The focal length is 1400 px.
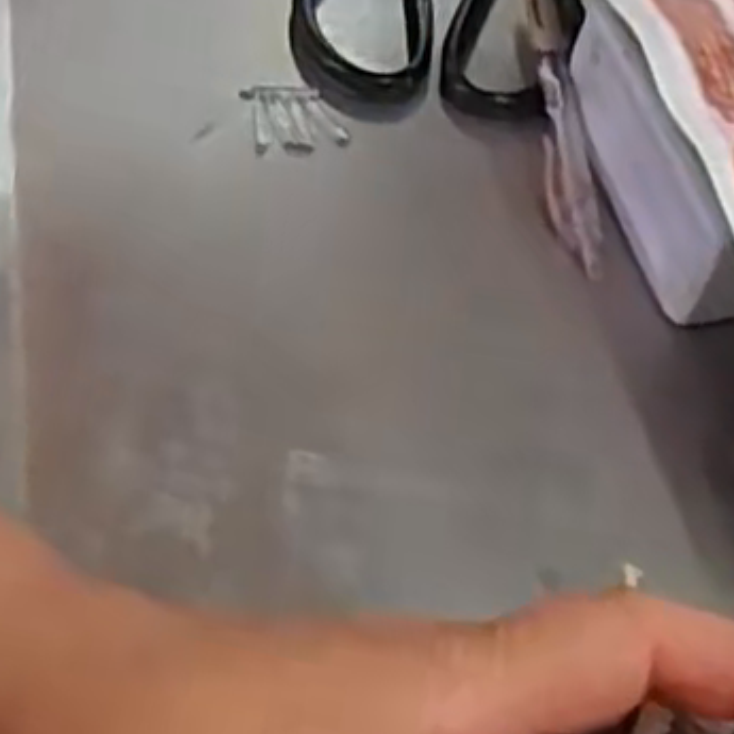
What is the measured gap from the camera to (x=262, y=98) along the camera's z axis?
473 millimetres

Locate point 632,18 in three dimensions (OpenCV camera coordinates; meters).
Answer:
(0.081, -0.106, 0.417)

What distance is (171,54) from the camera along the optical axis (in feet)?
1.570

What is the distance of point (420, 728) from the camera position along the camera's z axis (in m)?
0.234

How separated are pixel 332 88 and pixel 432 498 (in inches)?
6.17

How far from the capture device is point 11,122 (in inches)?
17.91

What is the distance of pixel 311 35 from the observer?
489 millimetres

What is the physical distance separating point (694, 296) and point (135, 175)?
18.2 centimetres

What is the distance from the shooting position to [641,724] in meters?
0.270

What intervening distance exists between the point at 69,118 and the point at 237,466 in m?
0.140

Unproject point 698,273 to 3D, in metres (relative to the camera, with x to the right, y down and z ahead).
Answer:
(0.099, -0.028, 0.414)

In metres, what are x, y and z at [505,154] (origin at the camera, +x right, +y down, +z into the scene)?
(0.047, -0.072, 0.470)

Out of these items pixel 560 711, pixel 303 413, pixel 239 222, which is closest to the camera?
pixel 560 711

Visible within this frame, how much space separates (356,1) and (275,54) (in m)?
0.040

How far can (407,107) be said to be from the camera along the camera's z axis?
478 millimetres

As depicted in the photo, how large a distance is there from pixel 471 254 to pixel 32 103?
0.504ft

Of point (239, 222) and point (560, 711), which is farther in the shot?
point (239, 222)

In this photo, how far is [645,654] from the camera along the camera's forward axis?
241 mm

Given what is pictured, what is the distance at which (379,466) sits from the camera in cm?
40.2

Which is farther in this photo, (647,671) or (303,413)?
(303,413)

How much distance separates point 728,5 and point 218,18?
17.8 cm

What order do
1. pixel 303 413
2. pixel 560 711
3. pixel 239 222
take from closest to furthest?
1. pixel 560 711
2. pixel 303 413
3. pixel 239 222

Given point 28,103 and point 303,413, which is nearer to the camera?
point 303,413
